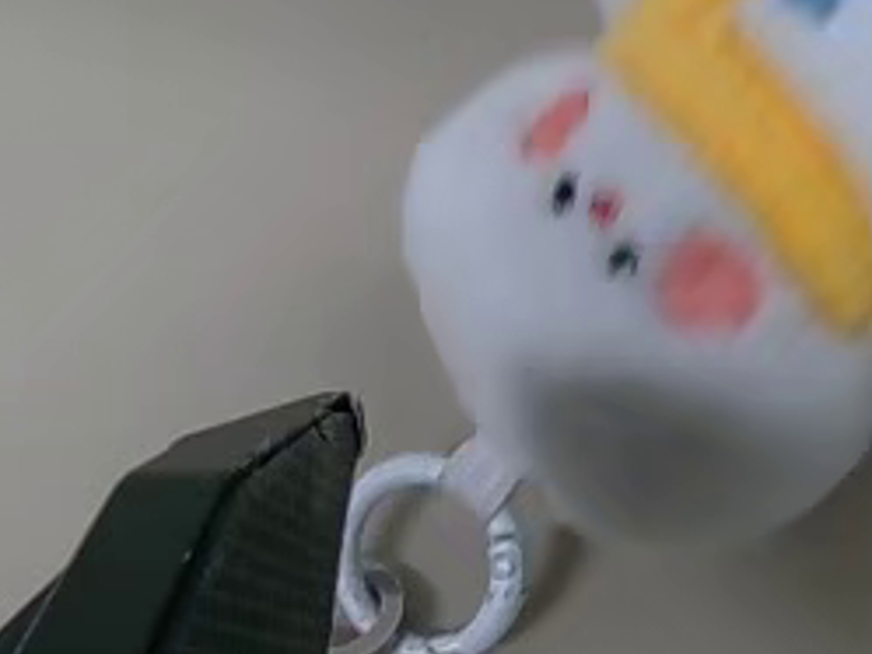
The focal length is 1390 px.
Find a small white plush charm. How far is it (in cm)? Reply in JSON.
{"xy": [730, 204], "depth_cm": 12.1}
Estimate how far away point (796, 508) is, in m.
0.132
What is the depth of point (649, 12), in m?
0.128
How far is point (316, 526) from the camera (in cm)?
9.7
